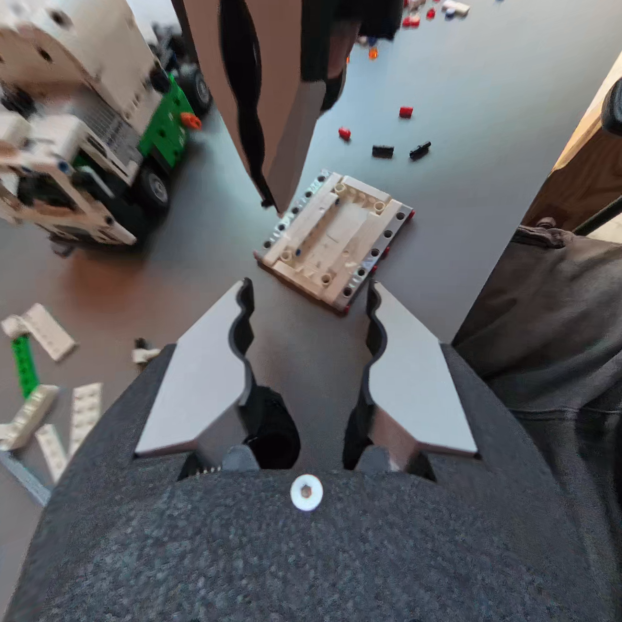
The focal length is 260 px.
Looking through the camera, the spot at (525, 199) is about 17.4 cm away.
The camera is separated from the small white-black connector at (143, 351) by 16.4 cm.
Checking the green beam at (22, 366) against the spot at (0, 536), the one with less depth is the spot at (0, 536).
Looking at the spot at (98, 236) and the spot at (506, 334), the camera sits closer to the spot at (98, 236).
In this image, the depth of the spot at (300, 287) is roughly 17.1 cm.
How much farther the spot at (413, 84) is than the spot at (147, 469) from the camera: 16.3 cm.
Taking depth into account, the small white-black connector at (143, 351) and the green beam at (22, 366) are 8.7 cm apart.
